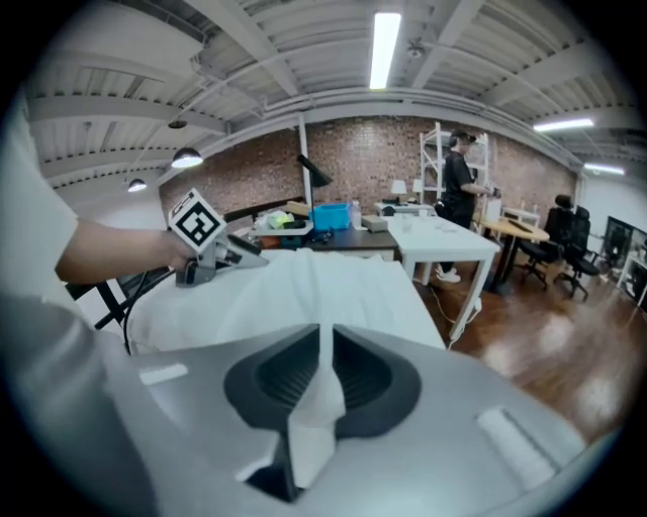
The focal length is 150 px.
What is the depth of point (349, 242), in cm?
84.7
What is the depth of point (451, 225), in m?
0.929
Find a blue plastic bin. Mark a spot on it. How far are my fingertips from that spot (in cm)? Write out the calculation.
Where the fingertips would meet: at (315, 322), depth: about 10.7 cm
Blue plastic bin: at (329, 216), depth: about 109.1 cm
Ahead = object depth - fingertip depth = 109.1 - 10.7 = 98.4 cm
Right of the fingertips: about 3.4 cm
Down from the fingertips: about -30.7 cm
Total distance = sqrt(ahead^2 + right^2 + down^2) = sqrt(98.4^2 + 3.4^2 + (-30.7)^2) = 103.1 cm
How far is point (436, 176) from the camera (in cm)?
225.4
